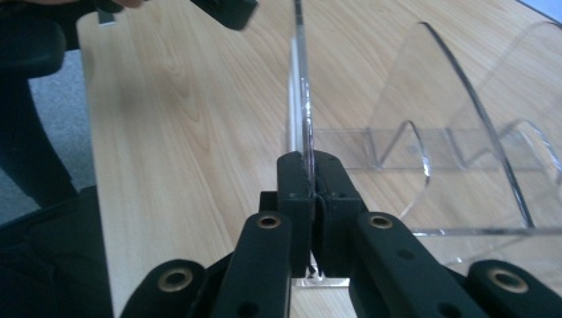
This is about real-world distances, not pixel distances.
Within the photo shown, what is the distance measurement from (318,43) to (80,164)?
967 mm

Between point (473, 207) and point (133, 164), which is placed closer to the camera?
point (473, 207)

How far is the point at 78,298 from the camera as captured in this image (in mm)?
267

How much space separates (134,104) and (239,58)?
12.9cm

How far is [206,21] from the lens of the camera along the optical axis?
390 millimetres

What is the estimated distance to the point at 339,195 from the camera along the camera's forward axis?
0.078 m

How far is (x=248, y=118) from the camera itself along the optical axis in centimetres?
29.2

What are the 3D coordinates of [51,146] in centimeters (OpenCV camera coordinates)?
(-32.1, -1.7, 40.0)

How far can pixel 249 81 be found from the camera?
32.3cm

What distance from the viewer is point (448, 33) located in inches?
14.95

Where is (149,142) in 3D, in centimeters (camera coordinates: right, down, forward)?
(-12.5, -1.5, 27.4)

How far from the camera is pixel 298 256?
79 mm

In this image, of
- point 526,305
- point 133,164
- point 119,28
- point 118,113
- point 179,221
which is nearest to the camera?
point 526,305

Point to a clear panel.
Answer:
(304,100)

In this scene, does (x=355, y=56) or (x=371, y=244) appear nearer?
(x=371, y=244)

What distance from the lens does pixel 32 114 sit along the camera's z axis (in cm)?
35.3

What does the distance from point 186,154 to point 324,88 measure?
0.533ft

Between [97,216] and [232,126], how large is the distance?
18.0 centimetres
